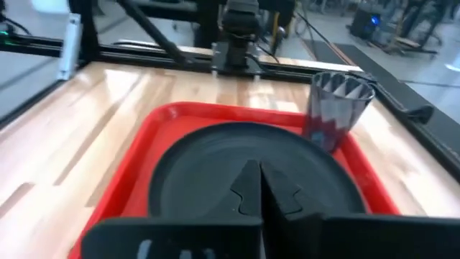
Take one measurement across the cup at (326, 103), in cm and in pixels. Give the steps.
Physical span: about 8.1 cm
Edge pixels: (310, 92), (354, 123)
Span in pixels = sqrt((354 - 310)^2 + (123 - 92)^2) = 54 px
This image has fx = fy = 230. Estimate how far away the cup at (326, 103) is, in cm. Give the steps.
Depth = focal length * physical span / span in pixels = 230 * 8.1 / 54 = 34.5 cm
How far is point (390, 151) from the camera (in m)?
0.41
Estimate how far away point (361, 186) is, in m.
0.33
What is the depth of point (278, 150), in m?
0.36
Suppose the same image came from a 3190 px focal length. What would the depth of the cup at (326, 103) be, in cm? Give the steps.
Depth = focal length * physical span / span in pixels = 3190 * 8.1 / 54 = 478.5 cm
